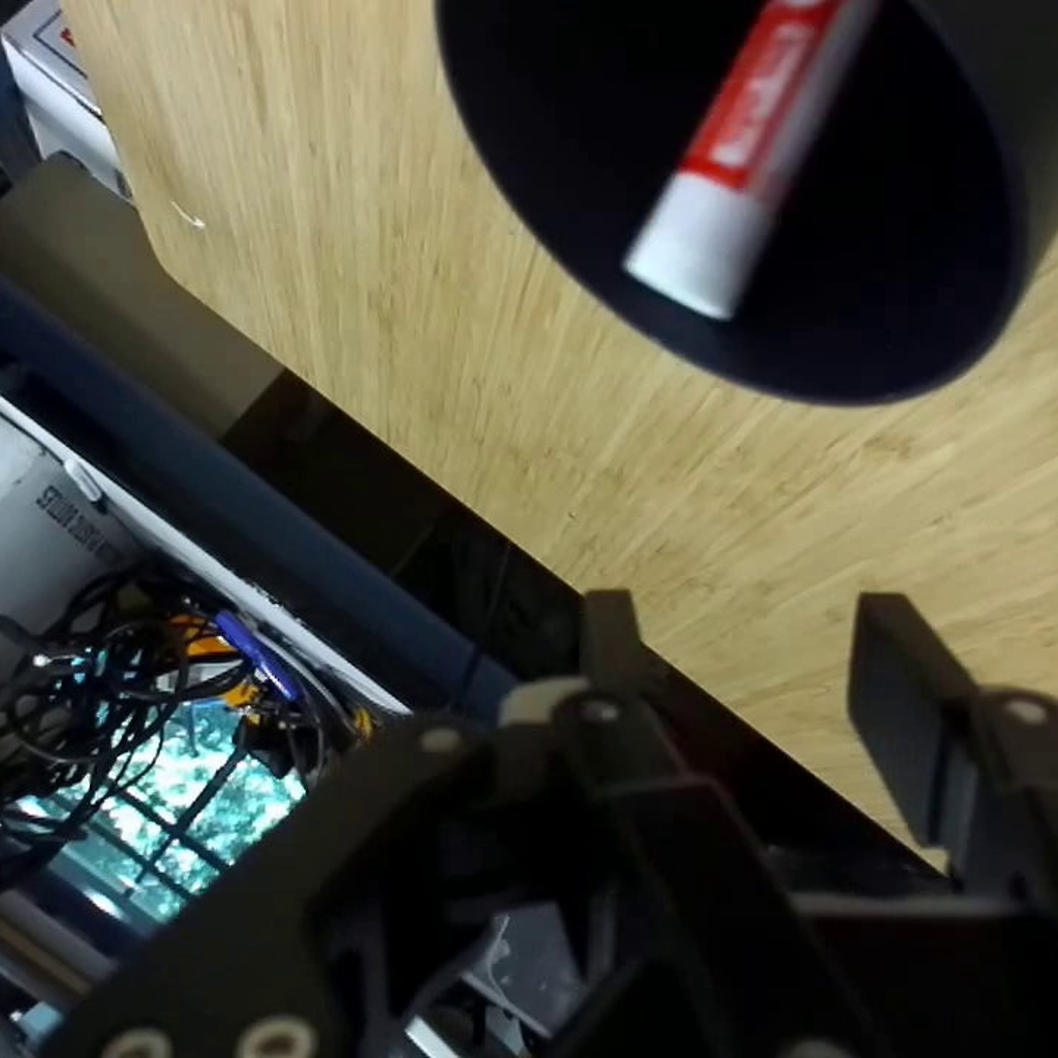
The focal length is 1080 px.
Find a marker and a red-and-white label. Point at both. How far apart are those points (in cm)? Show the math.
Marker: pixel (695, 252), depth: about 16.9 cm
Red-and-white label: pixel (741, 127), depth: about 16.1 cm
Gap across the image: about 1.8 cm
Depth gap = 16.9 - 16.1 = 0.8 cm
Distance = sqrt(gap across the image^2 + depth gap^2) = sqrt(1.8^2 + 0.8^2) = 2.0 cm
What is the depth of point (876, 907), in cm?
9.7
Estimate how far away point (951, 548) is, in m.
0.415
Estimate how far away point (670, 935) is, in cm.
8.4
